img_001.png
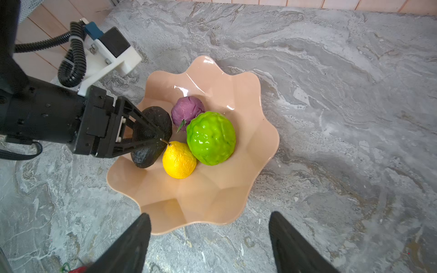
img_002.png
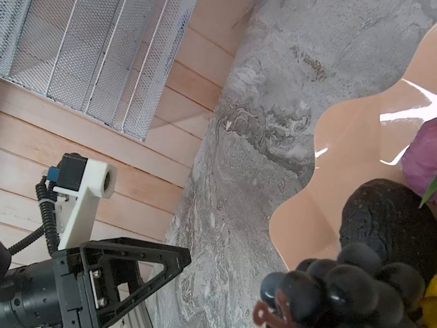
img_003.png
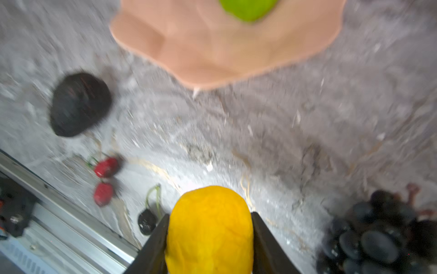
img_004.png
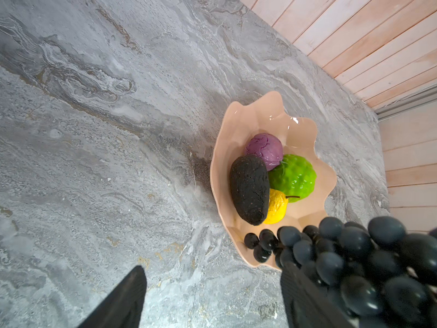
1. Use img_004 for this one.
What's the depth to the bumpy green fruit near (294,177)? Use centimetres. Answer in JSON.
{"answer_cm": 27.6}
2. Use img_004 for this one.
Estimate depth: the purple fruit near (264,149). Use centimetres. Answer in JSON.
{"answer_cm": 28.0}
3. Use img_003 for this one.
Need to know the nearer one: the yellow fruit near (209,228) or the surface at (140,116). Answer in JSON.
{"answer": "yellow fruit near (209,228)"}
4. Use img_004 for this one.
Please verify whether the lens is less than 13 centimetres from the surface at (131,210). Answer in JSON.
{"answer": false}
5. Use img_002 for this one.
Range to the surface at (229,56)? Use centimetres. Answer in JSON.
{"answer_cm": 77.7}
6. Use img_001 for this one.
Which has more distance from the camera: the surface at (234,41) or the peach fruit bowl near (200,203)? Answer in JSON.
{"answer": "surface at (234,41)"}
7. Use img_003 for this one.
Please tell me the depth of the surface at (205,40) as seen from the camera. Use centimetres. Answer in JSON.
{"answer_cm": 18.3}
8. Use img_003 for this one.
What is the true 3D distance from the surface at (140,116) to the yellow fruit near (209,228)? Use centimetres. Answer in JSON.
{"answer_cm": 18.7}
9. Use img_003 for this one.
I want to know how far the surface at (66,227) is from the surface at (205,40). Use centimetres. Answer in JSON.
{"answer_cm": 33.5}
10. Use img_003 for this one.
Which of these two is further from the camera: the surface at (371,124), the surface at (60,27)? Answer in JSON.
{"answer": "surface at (60,27)"}
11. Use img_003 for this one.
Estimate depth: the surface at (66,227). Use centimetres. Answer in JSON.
{"answer_cm": 24.3}
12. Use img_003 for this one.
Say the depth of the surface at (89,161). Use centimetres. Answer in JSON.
{"answer_cm": 23.5}
